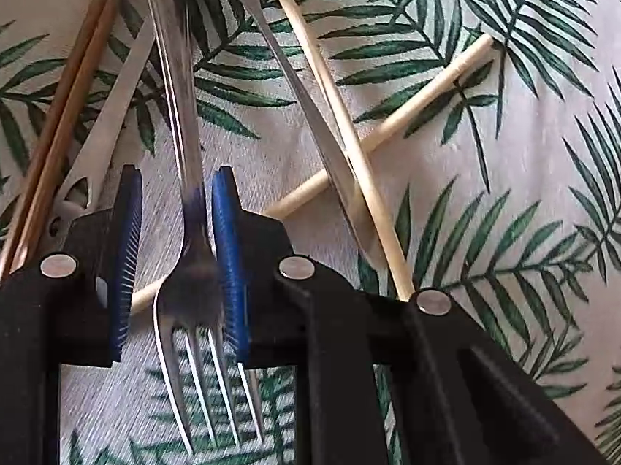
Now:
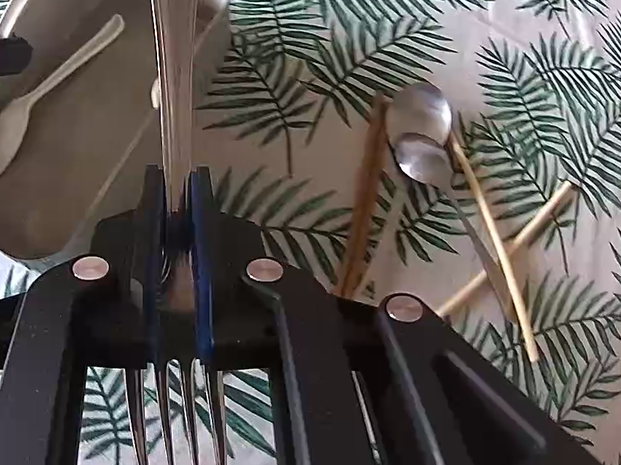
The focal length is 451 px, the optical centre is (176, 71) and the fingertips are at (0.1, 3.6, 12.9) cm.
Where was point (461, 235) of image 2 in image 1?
[269, 107]
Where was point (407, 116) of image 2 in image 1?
out of view
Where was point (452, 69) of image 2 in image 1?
out of view
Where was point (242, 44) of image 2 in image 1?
out of view
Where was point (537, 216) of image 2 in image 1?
[428, 84]
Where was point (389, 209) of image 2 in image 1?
[126, 60]
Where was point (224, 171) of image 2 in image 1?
out of view
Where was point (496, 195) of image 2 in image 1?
[342, 44]
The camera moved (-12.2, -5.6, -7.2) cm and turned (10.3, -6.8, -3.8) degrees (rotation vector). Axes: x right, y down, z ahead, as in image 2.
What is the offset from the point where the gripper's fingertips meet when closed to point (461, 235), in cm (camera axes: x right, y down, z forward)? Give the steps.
In image 1: (269, 107)
Lens distortion: too large to triangulate
Estimated depth ~ 21.5 cm
Right of the camera ~ 16.9 cm
Down from the camera ~ 9.7 cm
From the fingertips = (right, down, depth) - fingertips = (16.9, 9.7, 21.5) - (0.1, 3.6, 12.9) = (16.8, 6.1, 8.6) cm
Between the fingers? no
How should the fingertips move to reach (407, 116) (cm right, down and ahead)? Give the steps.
In image 1: out of view, so can't triangulate
Estimated depth ~ 25.5 cm
Right of the camera ~ 14.4 cm
Down from the camera ~ 2.8 cm
From the fingertips = (right, down, depth) - fingertips = (14.4, 2.8, 25.5) - (0.1, 3.6, 12.9) = (14.3, -0.8, 12.6) cm
Between the fingers? no
